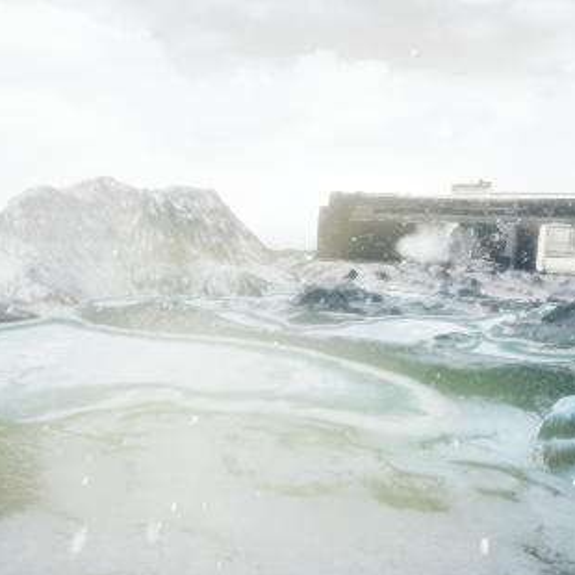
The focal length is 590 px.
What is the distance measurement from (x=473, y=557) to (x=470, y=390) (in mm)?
7285

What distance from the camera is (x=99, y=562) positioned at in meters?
6.10

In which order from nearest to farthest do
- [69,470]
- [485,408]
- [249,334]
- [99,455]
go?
[69,470]
[99,455]
[485,408]
[249,334]

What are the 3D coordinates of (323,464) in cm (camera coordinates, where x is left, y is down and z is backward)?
(-50, 263, -882)

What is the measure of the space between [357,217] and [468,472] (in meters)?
33.5

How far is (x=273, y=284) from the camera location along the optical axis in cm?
3242

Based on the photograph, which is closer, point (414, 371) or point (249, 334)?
point (414, 371)

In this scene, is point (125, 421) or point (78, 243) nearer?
point (125, 421)

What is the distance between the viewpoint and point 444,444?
34.1 ft

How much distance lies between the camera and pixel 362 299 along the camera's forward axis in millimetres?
26192

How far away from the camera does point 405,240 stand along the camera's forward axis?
39.8 metres

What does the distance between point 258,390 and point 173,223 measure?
21095 millimetres

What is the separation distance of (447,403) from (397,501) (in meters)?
5.80

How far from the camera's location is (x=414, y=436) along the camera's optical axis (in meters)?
11.1

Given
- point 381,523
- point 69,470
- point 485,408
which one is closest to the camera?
point 381,523

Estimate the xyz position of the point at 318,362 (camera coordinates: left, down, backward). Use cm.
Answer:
(-80, 217, -1701)

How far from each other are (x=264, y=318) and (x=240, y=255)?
42.2ft

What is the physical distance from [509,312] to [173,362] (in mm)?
16939

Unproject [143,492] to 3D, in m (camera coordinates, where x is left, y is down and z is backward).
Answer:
(2.00, 2.84, -7.99)

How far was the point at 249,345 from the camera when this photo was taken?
18.5 m

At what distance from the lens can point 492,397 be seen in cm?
1332

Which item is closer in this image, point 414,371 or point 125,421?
point 125,421

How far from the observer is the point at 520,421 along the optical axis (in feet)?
39.8
